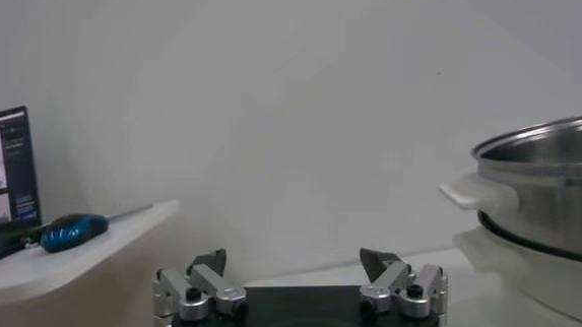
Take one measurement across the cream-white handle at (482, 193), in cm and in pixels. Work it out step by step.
Actual size ~ 7.9 cm
Edge pixels: (440, 186), (518, 200)
Size in pixels = sqrt((518 - 440)**2 + (200 - 186)**2) = 79 px
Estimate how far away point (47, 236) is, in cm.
41.9
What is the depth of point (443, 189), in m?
0.343
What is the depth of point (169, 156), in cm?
69.0
